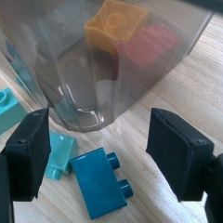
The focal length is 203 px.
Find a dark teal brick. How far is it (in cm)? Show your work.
Position in the image: (100, 181)
Endpoints: (91, 152), (113, 210)
Apparent size = √((113 − 91)² + (210 − 152)²) = 62 px
Physical size ≈ 3.1 cm
Distance = focal length × physical size / apparent size = 203 × 3.1 / 62 = 10.2 cm
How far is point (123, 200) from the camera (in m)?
0.099
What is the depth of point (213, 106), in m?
0.130
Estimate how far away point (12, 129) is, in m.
0.139
